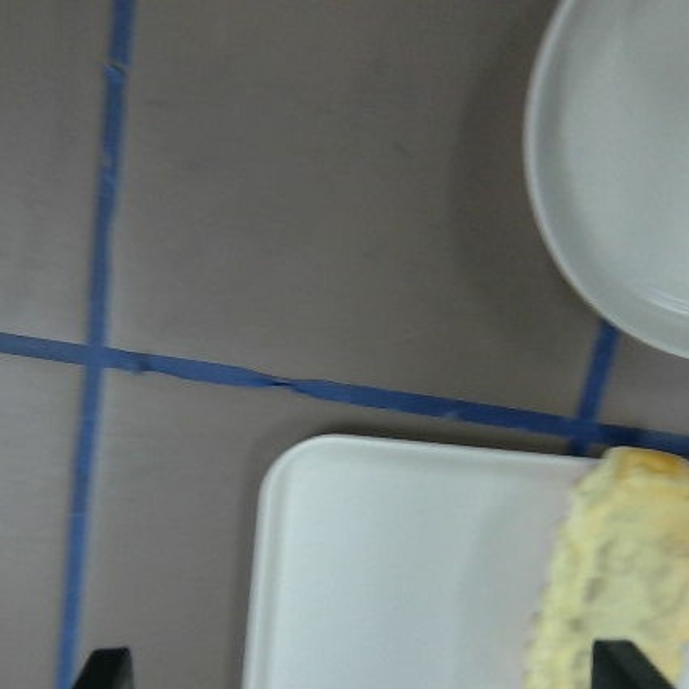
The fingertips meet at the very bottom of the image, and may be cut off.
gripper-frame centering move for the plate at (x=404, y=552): Right by 4cm; down by 5cm.
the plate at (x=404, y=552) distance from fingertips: 22cm.
